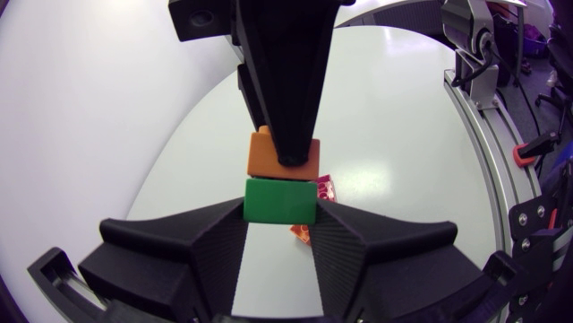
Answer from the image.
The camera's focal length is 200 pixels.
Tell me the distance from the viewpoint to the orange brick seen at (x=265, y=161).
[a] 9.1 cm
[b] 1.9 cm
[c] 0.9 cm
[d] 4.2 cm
[a]
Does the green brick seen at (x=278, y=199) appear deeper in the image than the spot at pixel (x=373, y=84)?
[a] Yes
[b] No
[b]
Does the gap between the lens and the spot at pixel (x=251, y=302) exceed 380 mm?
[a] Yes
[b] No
[b]
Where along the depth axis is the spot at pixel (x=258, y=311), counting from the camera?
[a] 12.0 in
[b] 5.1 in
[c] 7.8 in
[c]
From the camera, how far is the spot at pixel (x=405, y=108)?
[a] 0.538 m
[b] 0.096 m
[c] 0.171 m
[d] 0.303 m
[d]
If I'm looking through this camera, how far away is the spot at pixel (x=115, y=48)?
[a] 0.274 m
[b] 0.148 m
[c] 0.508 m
[c]
